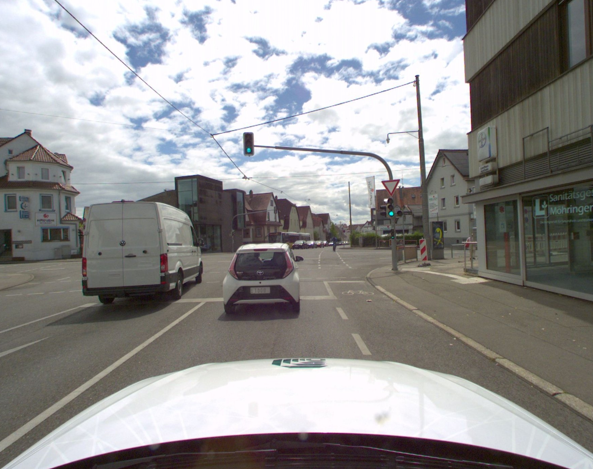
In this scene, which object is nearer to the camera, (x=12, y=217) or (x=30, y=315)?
(x=30, y=315)

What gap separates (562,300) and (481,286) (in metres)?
2.09

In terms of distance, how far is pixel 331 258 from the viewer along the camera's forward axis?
24275mm

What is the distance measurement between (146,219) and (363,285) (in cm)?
680

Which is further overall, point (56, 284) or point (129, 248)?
point (56, 284)

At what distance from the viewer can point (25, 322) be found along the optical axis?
6793 mm

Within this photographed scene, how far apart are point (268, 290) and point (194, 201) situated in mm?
37006

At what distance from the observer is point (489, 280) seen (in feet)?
31.4

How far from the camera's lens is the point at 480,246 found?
1013 centimetres

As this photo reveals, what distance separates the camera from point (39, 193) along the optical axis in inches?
1328

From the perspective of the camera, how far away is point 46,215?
112ft

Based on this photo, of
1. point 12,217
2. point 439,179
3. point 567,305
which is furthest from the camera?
point 439,179

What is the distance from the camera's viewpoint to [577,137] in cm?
630

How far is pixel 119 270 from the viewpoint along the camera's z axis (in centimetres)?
740

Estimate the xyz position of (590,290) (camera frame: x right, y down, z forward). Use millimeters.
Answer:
(5769, 1081, 6472)

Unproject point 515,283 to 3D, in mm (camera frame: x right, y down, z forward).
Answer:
(5732, 1258, 8609)

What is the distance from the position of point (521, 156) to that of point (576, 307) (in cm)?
363

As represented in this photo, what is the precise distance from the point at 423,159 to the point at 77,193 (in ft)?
121

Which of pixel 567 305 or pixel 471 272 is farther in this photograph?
pixel 471 272

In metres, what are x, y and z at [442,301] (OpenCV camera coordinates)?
(3.27, 1.49, 7.37)

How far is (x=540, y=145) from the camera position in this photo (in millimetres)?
7293

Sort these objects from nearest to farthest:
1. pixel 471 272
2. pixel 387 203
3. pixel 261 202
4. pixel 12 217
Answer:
pixel 471 272, pixel 12 217, pixel 261 202, pixel 387 203

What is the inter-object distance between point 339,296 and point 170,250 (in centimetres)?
445
